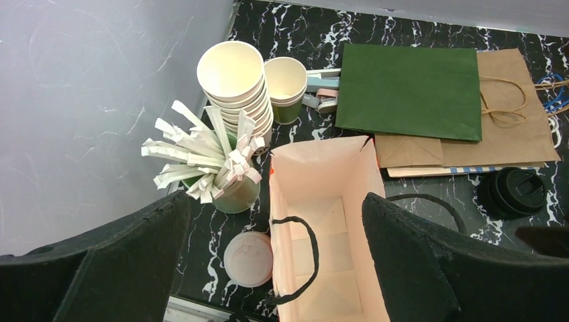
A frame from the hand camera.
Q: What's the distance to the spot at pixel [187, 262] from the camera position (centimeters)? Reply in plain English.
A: Estimated at 53.9 centimetres.
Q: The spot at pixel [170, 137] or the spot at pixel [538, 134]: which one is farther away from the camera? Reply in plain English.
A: the spot at pixel [538, 134]
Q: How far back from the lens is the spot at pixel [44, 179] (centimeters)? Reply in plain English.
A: It's about 33.5 centimetres away.
